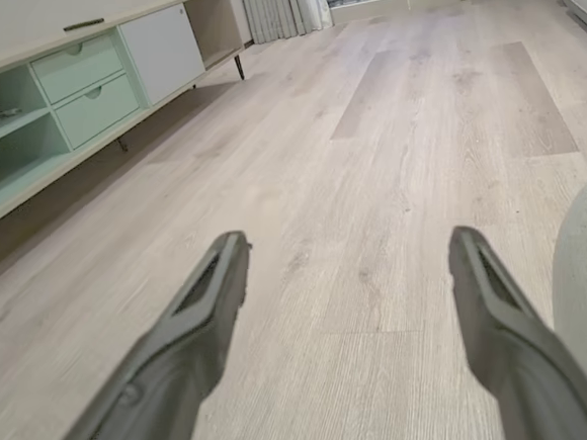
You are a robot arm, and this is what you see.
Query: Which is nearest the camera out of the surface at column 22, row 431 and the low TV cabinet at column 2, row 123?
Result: The surface at column 22, row 431
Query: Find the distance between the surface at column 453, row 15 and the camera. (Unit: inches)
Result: 113.1 in
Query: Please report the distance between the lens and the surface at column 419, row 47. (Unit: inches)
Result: 96.4 in
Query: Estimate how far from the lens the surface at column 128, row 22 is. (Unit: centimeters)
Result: 180.4 cm
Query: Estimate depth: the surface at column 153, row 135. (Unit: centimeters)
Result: 224.1 cm
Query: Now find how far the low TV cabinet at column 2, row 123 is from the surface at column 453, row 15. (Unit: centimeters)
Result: 248.0 cm
